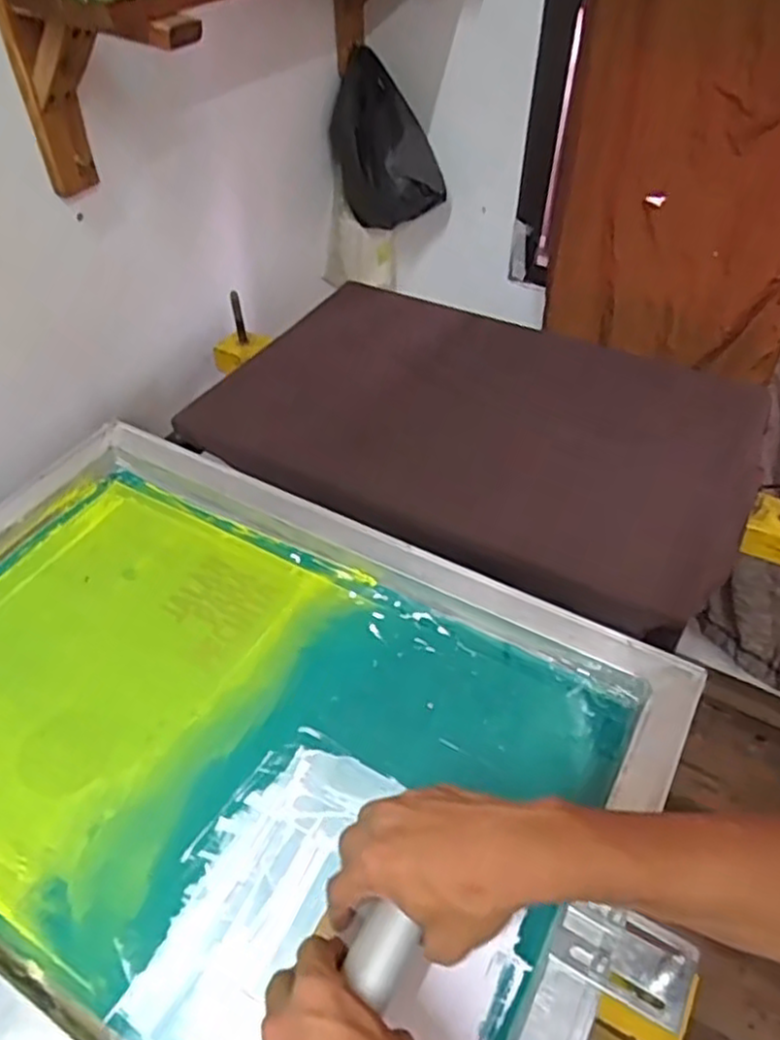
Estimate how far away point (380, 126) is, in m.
1.08
